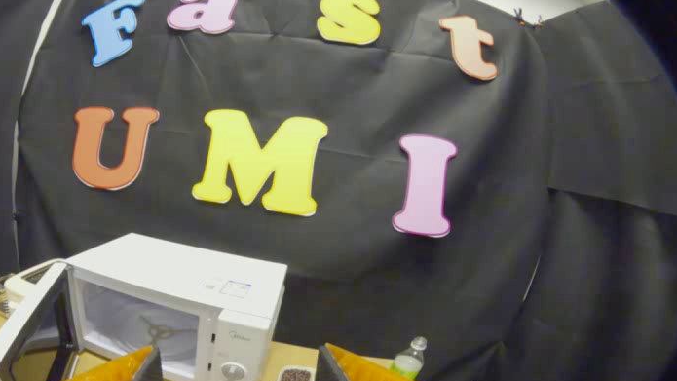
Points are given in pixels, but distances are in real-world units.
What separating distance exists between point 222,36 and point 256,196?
0.580 m

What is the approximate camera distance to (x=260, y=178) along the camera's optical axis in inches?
33.81

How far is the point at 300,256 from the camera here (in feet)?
2.826

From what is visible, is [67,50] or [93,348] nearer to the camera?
[93,348]

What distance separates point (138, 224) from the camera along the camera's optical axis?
787 mm

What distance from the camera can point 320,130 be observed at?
883mm

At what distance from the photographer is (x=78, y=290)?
412 mm

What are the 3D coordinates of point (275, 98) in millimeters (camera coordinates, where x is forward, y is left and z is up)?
(870, 167, 307)

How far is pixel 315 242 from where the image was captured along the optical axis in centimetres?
86.4

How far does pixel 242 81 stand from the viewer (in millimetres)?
841

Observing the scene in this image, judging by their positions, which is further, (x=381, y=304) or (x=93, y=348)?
(x=381, y=304)

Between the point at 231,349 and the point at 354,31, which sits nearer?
the point at 231,349

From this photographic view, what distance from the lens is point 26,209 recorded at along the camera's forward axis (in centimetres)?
69.7

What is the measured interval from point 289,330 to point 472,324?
61.2 cm

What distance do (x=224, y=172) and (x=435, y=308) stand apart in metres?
0.783

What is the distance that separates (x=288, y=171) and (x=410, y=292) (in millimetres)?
534

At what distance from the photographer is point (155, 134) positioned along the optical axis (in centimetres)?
78.8

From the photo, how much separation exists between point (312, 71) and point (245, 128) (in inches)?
11.07

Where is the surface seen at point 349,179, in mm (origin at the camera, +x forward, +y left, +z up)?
(877, -31, 34)

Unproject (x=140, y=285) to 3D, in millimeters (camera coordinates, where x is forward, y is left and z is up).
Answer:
(411, 317, -176)

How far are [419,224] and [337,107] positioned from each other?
435 millimetres
